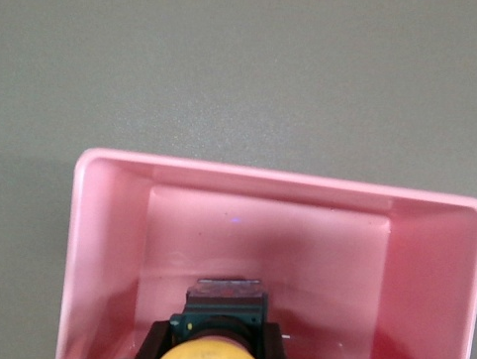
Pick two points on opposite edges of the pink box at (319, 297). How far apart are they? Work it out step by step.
Real size ≈ 13.9 cm
Opposite edges: (67, 261), (474, 320)
Size in the image = sqrt((474 - 67)^2 + (320 - 261)^2) = 411 px
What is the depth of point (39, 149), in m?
0.201
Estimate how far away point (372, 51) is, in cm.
19.7
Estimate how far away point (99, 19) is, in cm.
19.8
